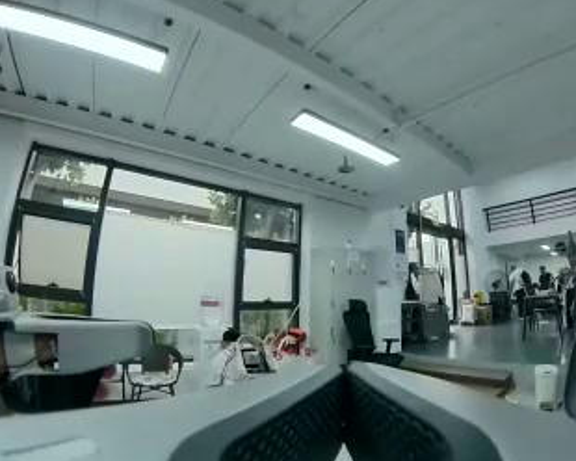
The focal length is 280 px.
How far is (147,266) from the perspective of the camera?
302.8 centimetres

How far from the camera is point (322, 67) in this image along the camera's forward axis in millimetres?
1777

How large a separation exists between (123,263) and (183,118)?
161.9cm

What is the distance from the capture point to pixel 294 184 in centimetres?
373.3

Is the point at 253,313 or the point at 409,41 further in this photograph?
the point at 253,313

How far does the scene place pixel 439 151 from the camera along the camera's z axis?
2524mm

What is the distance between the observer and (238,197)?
3671 millimetres

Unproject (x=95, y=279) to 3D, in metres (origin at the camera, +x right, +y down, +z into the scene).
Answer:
(-2.001, 0.502, 2.716)

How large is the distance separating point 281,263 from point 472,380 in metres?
2.751

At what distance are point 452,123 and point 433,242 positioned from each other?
3.348 meters

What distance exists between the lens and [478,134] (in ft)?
7.879

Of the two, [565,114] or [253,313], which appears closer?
[565,114]

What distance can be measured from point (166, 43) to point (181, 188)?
1843mm

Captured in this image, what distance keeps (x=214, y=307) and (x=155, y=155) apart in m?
1.836

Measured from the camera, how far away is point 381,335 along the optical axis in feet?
11.340

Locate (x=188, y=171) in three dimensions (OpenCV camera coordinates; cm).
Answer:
(-120.0, -68.9, 332.9)

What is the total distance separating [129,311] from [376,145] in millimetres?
2967

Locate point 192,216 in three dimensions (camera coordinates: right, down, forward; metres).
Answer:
(-1.149, -0.163, 3.374)

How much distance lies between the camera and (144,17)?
4.899 feet

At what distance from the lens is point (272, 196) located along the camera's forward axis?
150.79 inches

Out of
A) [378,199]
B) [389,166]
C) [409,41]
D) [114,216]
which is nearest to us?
[409,41]

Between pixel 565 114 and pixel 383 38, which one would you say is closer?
pixel 383 38

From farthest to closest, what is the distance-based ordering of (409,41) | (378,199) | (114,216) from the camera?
(378,199) → (114,216) → (409,41)
